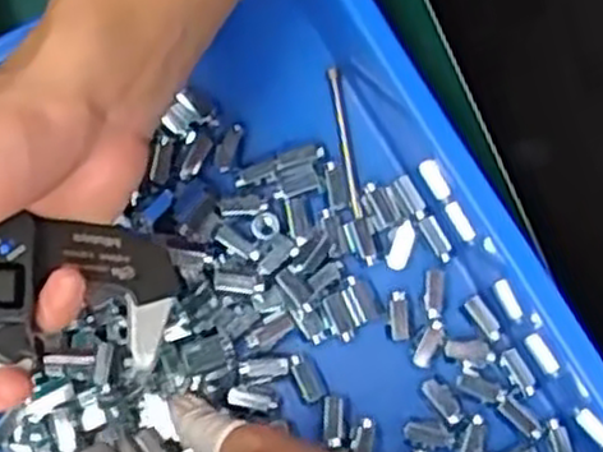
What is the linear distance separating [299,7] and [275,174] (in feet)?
0.279

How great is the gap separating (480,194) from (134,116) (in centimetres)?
17.2

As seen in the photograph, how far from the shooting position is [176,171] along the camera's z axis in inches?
16.47

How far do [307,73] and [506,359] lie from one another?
157 mm

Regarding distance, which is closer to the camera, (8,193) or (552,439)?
(8,193)

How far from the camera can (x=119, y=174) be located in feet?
1.020

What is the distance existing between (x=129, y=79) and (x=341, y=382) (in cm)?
17.2

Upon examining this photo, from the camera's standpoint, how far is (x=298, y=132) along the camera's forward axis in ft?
1.393

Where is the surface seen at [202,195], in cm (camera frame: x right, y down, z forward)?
(-4.4, -1.3, 41.6)

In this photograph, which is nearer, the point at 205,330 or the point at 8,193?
the point at 8,193

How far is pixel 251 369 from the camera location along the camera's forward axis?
0.403 m

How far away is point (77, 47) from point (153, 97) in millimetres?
34

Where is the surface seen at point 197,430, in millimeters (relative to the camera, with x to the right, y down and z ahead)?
(-40, 80, 362)

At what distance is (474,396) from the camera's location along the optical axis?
0.406 meters

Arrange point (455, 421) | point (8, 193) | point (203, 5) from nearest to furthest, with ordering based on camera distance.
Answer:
point (8, 193) < point (203, 5) < point (455, 421)

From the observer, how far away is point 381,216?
41.4 cm

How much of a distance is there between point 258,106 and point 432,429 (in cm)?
16.3

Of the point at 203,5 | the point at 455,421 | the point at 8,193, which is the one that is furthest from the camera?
the point at 455,421

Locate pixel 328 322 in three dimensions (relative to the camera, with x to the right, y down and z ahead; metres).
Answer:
(0.012, 0.042, 0.407)

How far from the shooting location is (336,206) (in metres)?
0.416

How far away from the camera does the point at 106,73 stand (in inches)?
11.67

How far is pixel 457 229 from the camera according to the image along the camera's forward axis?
413 mm

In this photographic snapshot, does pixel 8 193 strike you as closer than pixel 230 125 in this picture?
Yes
